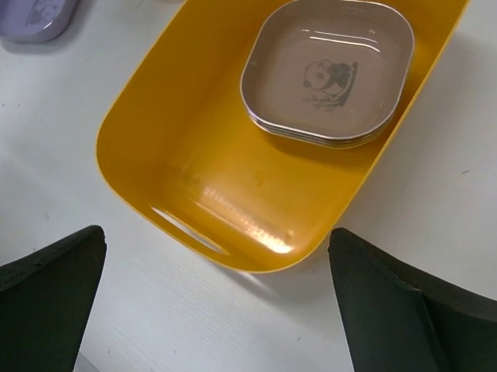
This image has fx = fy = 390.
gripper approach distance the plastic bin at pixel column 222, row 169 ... 0.193 m
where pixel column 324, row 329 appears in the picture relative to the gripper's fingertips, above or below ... below
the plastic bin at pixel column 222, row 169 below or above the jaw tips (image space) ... above
